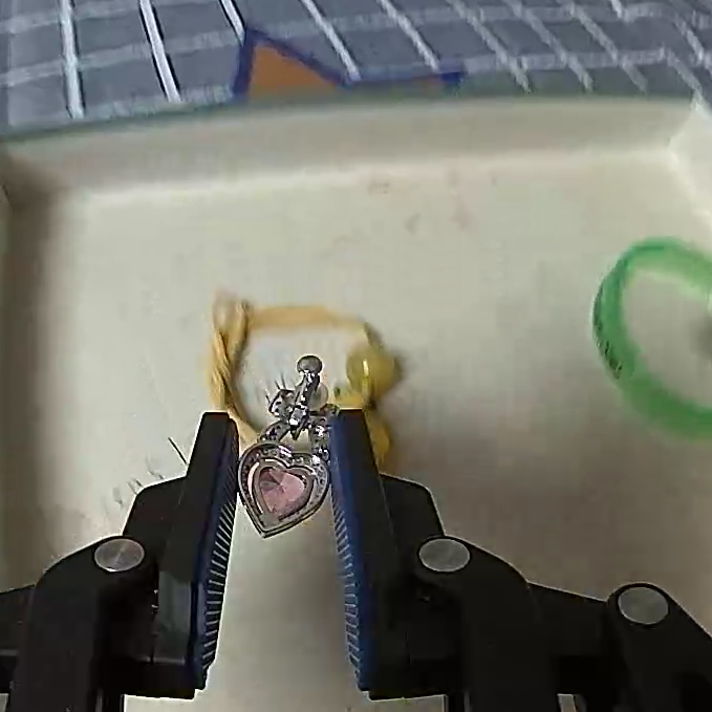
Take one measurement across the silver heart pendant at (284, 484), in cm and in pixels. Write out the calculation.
True size: about 1.9 cm
Endpoints: (262, 440), (303, 522)
Size in pixels = sqrt((303 - 262)^2 + (522 - 440)^2) = 92 px
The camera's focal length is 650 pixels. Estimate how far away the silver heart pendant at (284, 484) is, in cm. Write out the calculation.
Distance from the camera = focal length * true size / size in pixels = 650 * 1.9 / 92 = 13.4 cm
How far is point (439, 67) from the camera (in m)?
0.277
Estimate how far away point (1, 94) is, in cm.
24.8
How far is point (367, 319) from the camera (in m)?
0.195
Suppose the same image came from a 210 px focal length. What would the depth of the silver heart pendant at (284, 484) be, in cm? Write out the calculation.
Distance from the camera = focal length * true size / size in pixels = 210 * 1.9 / 92 = 4.3 cm
